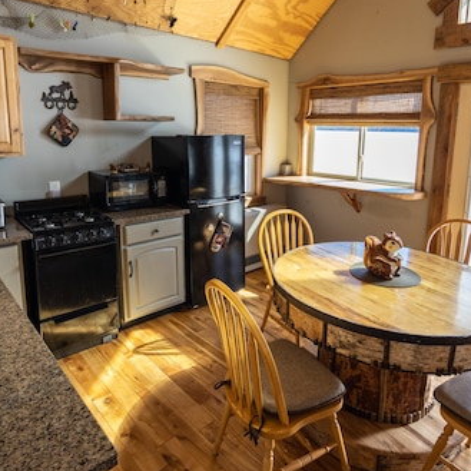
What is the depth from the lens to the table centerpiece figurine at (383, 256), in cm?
195.9
